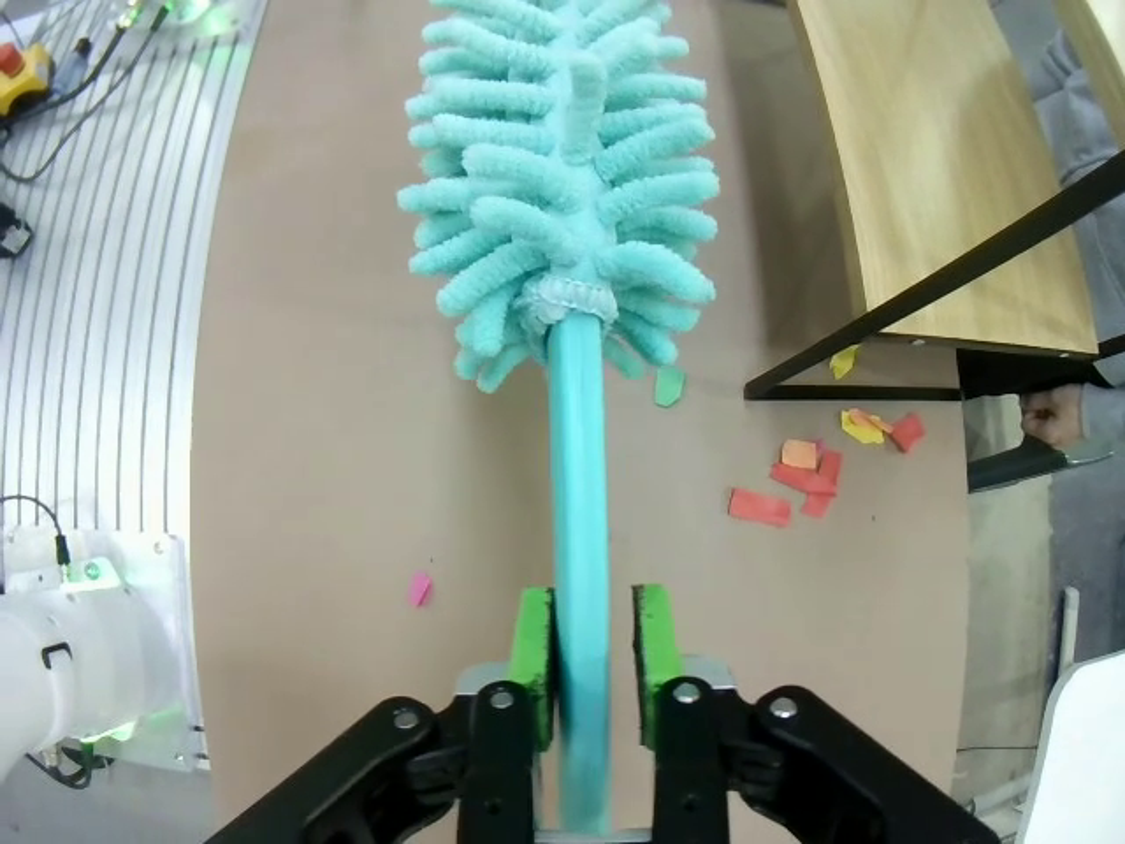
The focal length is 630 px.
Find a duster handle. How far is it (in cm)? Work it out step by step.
Pixel: (579, 510)
Opposite edges: (554, 574), (608, 572)
Size in pixels = √((608 - 554)² + (574 - 572)²) = 54 px
True size ≈ 1.1 cm
Distance = focal length × true size / size in pixels = 630 × 1.1 / 54 = 12.8 cm
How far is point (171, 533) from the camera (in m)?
0.516
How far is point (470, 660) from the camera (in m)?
0.402
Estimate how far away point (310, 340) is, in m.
0.417
